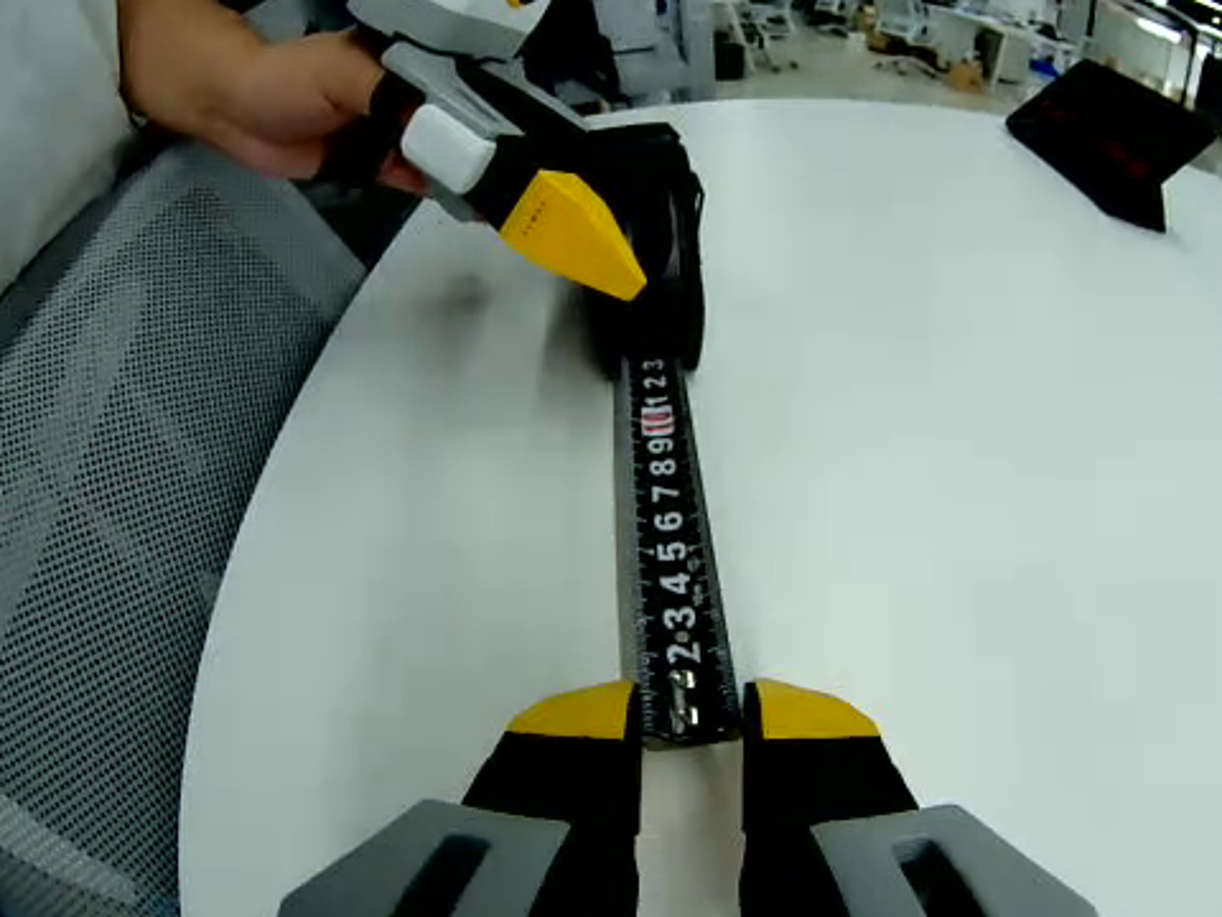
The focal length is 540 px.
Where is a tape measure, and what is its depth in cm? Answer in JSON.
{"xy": [678, 663], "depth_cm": 11.6}
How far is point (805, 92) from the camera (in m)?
2.706
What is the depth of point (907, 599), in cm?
14.7
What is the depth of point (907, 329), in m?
0.230
